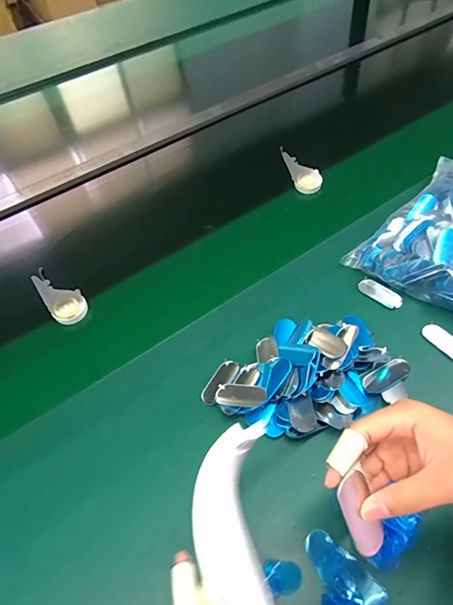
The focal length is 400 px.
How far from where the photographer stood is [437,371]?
1.494 feet

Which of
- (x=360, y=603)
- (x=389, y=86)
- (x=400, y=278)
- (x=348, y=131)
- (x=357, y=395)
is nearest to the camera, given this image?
(x=360, y=603)

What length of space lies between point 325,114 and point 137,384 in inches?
66.06

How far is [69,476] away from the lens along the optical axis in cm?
47.0

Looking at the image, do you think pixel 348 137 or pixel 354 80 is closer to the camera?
pixel 354 80

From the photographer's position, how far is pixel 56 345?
548 mm

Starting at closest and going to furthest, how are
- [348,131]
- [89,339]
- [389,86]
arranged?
[89,339] < [389,86] < [348,131]

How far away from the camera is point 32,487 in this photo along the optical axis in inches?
17.74

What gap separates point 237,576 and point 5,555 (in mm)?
268

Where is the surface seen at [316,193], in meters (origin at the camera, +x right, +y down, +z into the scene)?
(0.153, -0.182, 0.685)

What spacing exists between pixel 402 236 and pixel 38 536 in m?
0.541

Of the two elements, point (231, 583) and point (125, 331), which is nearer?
point (231, 583)

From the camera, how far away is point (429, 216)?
1.755ft

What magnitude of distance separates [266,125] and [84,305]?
5.710ft

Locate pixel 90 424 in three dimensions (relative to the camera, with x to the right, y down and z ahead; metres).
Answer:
(-0.167, 0.151, 0.497)

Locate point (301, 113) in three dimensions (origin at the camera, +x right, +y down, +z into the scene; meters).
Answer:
(0.343, -0.854, 1.872)

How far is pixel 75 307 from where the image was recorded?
55.4cm

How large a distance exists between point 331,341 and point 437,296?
0.511ft

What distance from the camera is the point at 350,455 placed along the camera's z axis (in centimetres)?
25.3

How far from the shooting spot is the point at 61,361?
54.9 centimetres

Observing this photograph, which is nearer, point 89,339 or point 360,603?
point 360,603

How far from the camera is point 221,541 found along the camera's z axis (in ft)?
0.928

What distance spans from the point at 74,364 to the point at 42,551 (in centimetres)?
22.1
